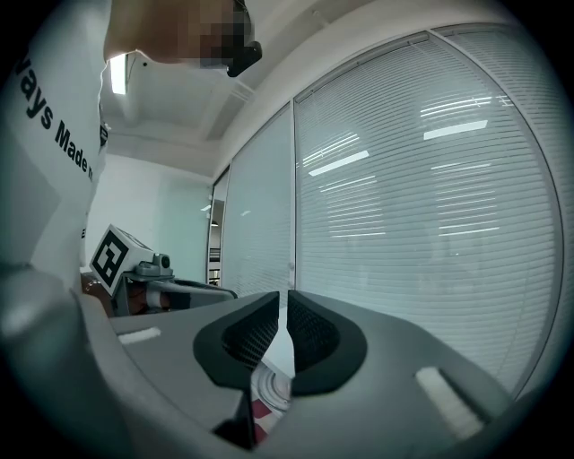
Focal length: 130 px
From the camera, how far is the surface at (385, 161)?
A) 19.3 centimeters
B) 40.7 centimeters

B)

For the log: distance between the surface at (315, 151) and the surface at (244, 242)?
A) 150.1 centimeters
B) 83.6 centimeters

B)

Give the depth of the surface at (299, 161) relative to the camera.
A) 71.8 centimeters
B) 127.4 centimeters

A)

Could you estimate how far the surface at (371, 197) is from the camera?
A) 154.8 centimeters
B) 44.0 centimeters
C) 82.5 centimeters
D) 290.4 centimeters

B)

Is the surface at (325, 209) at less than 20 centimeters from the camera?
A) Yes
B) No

B)

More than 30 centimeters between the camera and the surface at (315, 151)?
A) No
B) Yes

B)

